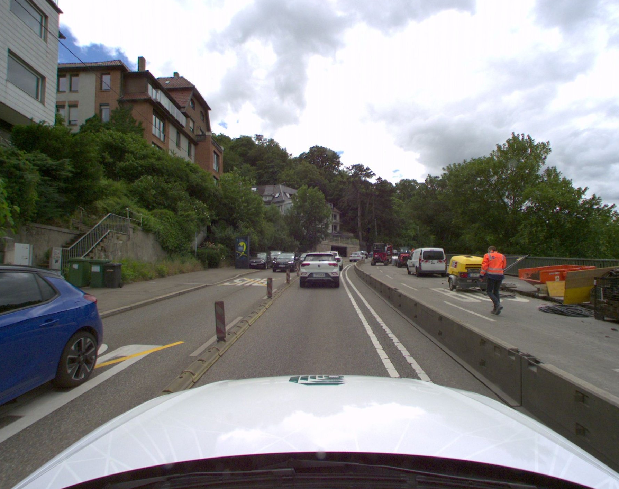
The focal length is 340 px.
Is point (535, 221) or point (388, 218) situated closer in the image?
point (535, 221)

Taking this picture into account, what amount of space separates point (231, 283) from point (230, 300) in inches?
225

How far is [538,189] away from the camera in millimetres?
19186

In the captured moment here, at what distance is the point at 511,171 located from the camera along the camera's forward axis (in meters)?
21.8

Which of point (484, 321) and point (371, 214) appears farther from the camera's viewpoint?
point (371, 214)

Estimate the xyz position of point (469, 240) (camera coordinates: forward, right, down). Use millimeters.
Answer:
(27164, 12965, -295)

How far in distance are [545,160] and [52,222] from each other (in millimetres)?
29169

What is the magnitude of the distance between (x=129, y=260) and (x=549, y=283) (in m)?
16.9

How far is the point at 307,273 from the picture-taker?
1392 cm

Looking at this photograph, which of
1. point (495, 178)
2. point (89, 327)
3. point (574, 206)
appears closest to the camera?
point (89, 327)

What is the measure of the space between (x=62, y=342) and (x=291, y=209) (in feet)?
190

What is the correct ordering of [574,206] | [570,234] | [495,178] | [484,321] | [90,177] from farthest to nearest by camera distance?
[495,178]
[570,234]
[574,206]
[90,177]
[484,321]

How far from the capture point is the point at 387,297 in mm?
10104

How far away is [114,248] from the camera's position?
16604mm

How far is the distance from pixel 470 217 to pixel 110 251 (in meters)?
23.0

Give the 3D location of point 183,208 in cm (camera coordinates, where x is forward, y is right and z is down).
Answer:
(2485, -931, -259)

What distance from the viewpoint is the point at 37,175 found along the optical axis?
1182 cm

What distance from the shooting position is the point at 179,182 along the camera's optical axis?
27.6 metres

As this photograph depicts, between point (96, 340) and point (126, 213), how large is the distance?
58.4 feet

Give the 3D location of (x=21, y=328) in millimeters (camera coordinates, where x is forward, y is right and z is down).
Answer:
(3138, -2685, 775)

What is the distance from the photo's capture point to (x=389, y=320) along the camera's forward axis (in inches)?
289

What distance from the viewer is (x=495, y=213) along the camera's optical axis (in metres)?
22.4

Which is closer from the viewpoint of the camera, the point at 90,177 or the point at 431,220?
the point at 90,177
